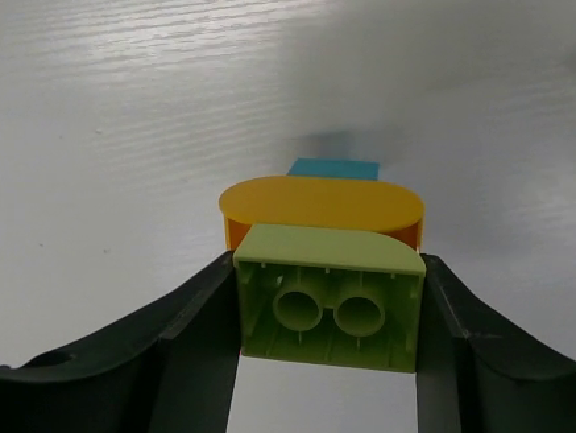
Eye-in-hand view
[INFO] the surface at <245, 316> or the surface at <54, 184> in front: The surface at <245, 316>
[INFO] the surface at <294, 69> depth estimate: 20 cm
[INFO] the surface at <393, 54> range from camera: 19 cm
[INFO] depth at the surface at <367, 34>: 19 cm
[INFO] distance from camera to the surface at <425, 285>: 12 cm
